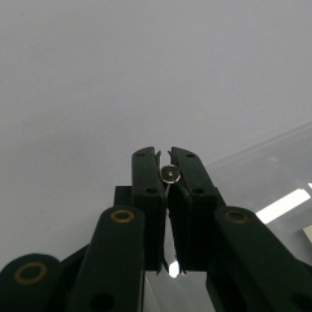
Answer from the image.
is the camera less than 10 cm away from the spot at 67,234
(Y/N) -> N
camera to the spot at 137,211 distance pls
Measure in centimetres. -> It's 7.4 cm away.
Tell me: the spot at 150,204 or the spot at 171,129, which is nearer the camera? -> It looks like the spot at 150,204 is nearer.
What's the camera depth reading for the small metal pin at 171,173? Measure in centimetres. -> Its depth is about 9.4 cm.
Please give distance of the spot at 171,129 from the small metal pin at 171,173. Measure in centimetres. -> Straight line: 7.1 cm.
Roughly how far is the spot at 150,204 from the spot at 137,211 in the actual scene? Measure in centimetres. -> Somewhere around 0.6 cm.
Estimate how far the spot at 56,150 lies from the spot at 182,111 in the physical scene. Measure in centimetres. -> About 7.5 cm apart.
